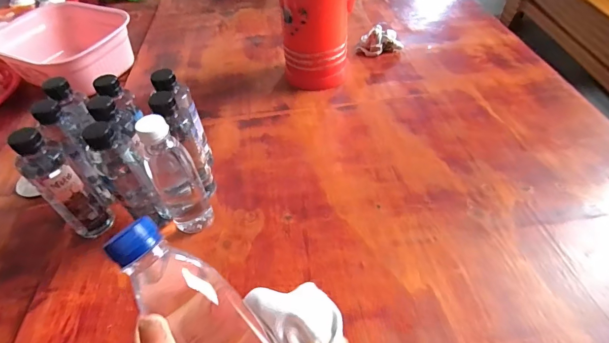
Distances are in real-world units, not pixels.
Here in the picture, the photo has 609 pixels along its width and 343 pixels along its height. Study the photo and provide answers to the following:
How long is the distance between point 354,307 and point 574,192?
1.209ft

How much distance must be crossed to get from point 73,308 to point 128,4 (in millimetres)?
1041

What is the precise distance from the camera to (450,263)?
17.90 inches

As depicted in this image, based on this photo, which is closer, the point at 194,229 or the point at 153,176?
the point at 153,176

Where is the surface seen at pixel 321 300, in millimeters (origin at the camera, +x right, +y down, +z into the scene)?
(15, 113, 314)

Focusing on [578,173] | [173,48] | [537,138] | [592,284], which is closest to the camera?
[592,284]

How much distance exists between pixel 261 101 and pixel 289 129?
10.8 cm

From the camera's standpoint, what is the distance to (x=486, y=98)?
0.68 meters

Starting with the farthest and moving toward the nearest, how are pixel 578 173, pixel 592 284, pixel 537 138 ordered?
pixel 537 138 > pixel 578 173 > pixel 592 284

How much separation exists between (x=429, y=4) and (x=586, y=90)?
3.280 feet

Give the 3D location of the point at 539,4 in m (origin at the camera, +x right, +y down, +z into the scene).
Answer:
(1.130, -0.804, 1.713)

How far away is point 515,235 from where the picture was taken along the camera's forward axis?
0.48 m

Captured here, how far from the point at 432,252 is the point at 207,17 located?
2.937 ft

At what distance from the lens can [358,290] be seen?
439 mm

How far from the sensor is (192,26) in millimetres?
979

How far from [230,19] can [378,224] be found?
768mm

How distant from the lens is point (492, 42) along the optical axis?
2.637 feet

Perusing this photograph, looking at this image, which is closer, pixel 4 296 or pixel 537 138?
pixel 4 296

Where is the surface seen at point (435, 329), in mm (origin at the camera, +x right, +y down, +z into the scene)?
(147, 178, 401)

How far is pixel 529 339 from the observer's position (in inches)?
15.29

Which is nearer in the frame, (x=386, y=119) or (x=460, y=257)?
(x=460, y=257)

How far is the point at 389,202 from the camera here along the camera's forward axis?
20.71 inches

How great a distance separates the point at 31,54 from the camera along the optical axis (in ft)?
2.77
